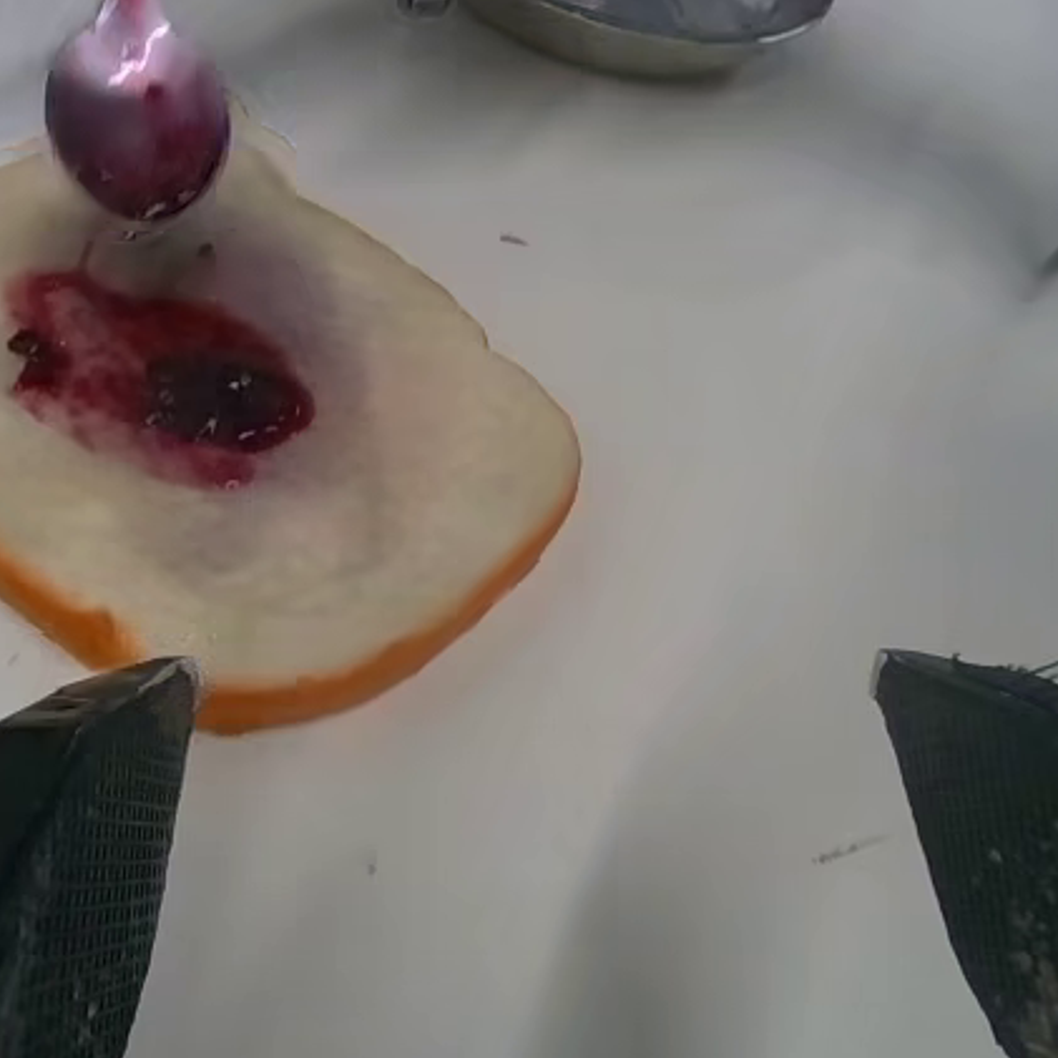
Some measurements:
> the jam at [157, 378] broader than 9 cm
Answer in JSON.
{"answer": false}
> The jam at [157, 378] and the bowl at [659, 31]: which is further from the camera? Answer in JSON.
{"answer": "bowl"}
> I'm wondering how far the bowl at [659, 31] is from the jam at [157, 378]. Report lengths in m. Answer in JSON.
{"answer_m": 0.186}
